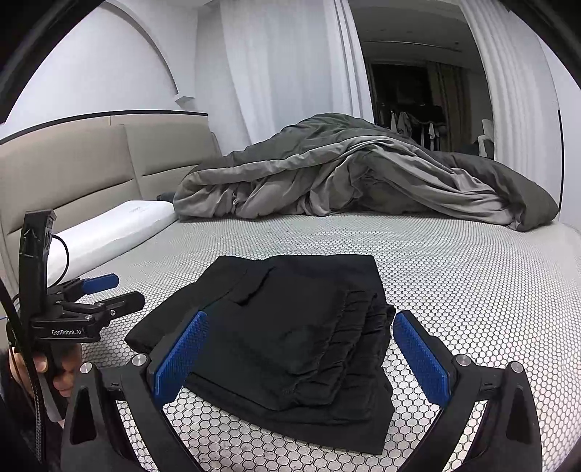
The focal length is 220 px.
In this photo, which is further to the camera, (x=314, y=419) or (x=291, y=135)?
(x=291, y=135)

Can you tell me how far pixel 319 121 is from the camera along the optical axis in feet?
2.28

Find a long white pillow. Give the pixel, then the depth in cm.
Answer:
(109, 232), 52.1 cm

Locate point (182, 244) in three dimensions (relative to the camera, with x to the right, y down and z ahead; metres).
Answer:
(-0.336, -0.005, 0.586)

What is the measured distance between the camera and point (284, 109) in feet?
5.11

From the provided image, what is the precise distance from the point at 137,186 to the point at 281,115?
4.002 ft

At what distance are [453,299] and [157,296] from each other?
1.648 feet

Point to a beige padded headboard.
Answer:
[72, 156]

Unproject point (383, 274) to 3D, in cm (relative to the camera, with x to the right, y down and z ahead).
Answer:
(14.3, 4.7, 35.0)

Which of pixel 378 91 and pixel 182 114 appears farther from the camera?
pixel 378 91

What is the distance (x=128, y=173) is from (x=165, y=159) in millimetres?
313

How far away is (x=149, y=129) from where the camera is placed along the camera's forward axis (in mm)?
1107

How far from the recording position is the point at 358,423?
0.11 metres

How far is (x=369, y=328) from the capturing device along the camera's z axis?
0.18 metres

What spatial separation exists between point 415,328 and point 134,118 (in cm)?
170.5

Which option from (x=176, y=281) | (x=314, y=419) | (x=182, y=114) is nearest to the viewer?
(x=314, y=419)

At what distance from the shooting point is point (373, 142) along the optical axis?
52.5 centimetres

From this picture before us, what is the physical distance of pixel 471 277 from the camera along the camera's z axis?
0.29 metres

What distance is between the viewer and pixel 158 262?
0.50 metres
